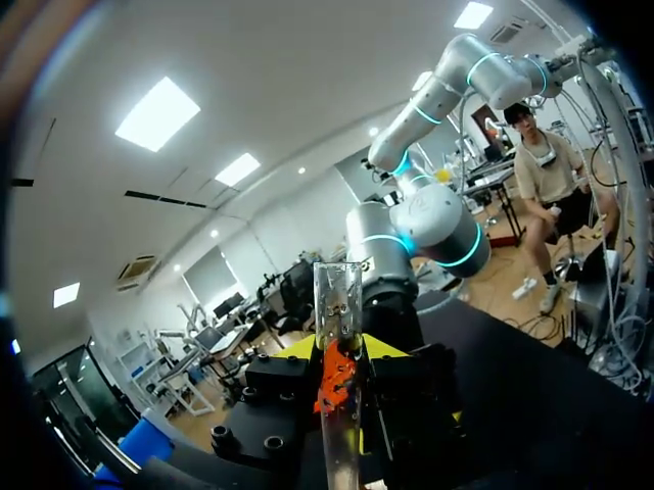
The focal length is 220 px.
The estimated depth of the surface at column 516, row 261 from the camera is 1.52m.
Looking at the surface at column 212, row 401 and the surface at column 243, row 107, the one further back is the surface at column 212, row 401.
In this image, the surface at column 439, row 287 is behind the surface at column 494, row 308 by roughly 0.65m.
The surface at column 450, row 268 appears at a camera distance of 0.33m.
